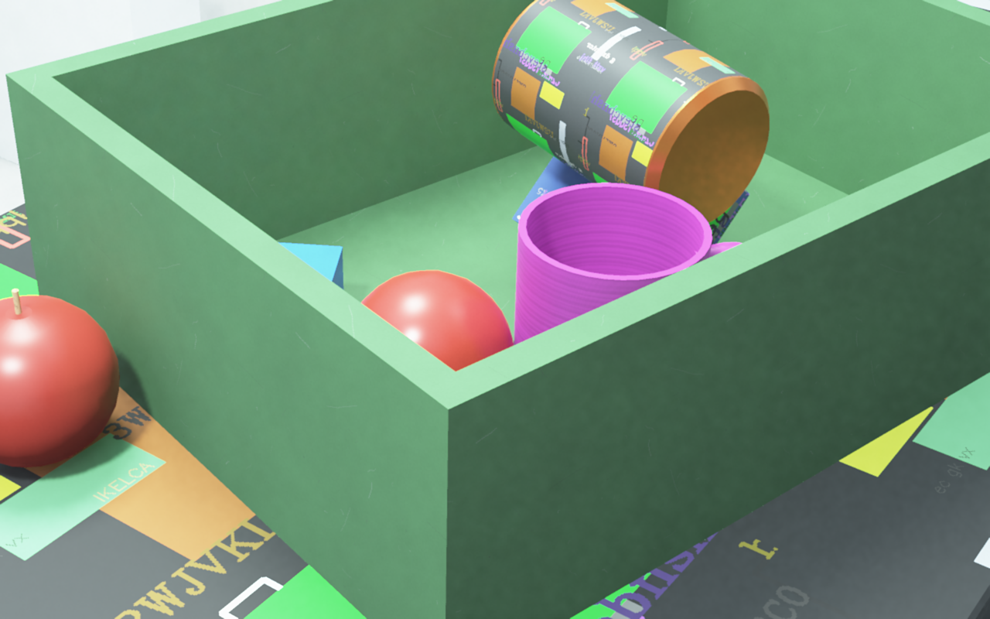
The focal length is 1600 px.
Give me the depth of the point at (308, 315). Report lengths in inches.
About 21.0 inches.

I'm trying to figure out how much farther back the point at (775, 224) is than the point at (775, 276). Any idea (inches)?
About 9.9 inches.

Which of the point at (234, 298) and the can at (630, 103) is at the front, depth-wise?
The point at (234, 298).

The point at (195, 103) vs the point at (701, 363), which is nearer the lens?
The point at (701, 363).

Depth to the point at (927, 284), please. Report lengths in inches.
About 25.4 inches.

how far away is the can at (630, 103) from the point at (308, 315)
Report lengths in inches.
About 7.9 inches.

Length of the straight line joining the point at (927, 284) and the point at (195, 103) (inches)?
About 13.0 inches.

